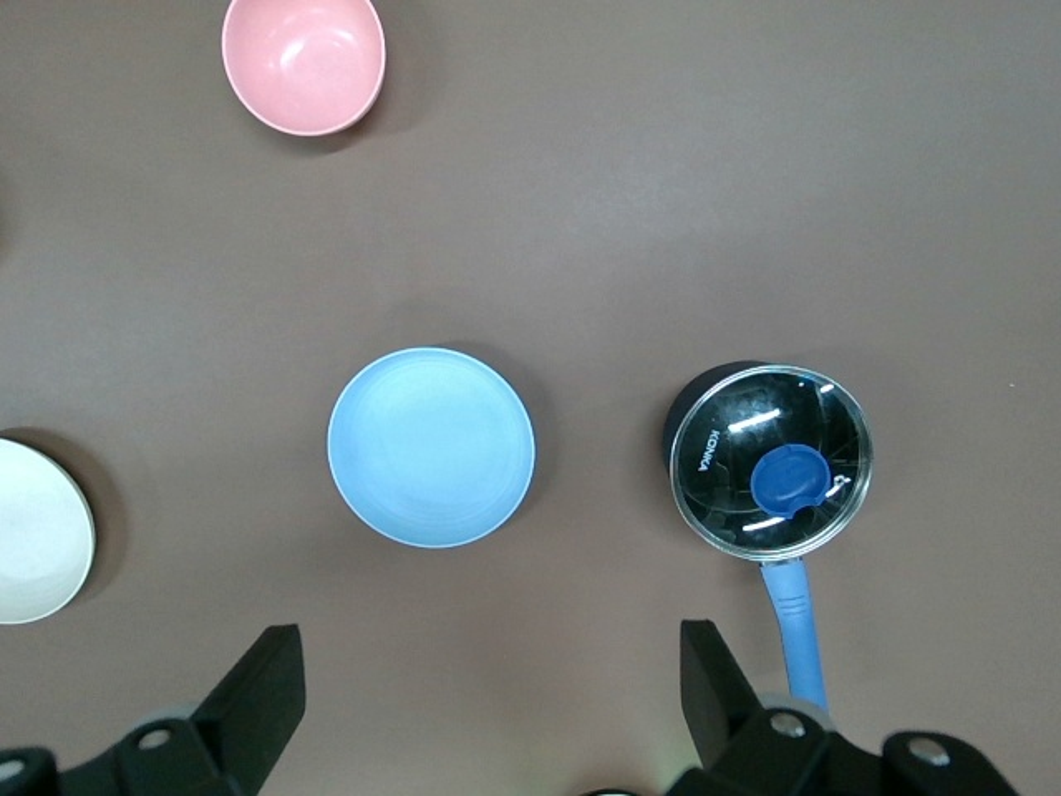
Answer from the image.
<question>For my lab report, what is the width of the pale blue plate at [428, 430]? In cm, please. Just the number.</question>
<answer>19.7</answer>
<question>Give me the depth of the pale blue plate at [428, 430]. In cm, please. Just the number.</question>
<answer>63.4</answer>
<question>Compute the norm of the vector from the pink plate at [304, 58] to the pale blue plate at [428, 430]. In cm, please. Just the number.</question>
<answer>35.8</answer>
